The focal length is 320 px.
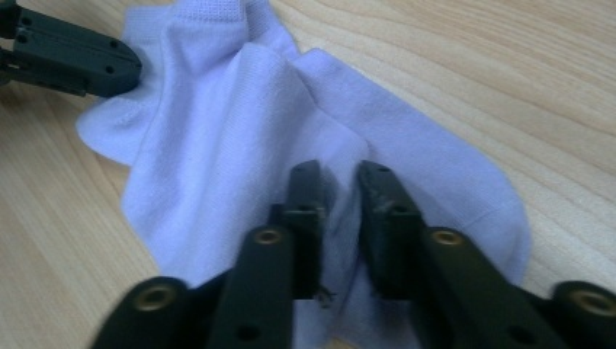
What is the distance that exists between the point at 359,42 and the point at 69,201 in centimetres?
14.8

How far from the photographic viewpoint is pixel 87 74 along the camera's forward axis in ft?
0.40

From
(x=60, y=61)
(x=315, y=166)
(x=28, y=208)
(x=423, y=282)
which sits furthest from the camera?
(x=28, y=208)

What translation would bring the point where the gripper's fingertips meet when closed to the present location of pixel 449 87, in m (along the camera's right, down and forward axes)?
(0.046, -0.040, 0.009)

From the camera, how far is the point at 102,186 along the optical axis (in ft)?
0.46

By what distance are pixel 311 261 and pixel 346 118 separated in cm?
5.4

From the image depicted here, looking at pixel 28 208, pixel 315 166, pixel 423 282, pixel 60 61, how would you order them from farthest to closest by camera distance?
1. pixel 28 208
2. pixel 60 61
3. pixel 315 166
4. pixel 423 282

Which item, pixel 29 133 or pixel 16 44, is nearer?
pixel 16 44

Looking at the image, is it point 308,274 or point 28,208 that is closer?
point 308,274

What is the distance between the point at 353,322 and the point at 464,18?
0.12 meters

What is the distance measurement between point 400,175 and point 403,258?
3.3 centimetres

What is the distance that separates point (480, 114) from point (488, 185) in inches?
1.50

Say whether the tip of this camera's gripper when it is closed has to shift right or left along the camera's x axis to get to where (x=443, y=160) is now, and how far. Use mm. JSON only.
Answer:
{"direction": "right", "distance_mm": 33}

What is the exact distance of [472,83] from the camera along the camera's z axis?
12.0 cm

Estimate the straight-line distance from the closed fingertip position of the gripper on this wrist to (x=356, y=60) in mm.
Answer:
60

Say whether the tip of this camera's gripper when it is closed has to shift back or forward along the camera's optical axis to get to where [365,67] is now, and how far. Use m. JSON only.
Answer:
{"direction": "forward", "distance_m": 0.019}

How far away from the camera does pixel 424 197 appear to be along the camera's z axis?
9.5cm

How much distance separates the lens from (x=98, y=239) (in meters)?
0.13

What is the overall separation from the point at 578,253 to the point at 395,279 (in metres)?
0.07

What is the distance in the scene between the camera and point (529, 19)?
124 millimetres

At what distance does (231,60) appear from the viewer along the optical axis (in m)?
0.12

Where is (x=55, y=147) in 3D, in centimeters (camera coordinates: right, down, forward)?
(-12.2, -1.3, 15.2)

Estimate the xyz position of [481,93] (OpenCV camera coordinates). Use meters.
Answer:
(0.066, -0.030, 0.119)

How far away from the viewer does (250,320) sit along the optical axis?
4.9 cm

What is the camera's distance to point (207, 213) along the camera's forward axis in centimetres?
9.2

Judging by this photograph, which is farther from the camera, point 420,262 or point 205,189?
point 205,189

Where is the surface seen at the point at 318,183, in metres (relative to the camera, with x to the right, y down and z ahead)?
(0.003, 0.003, 0.085)
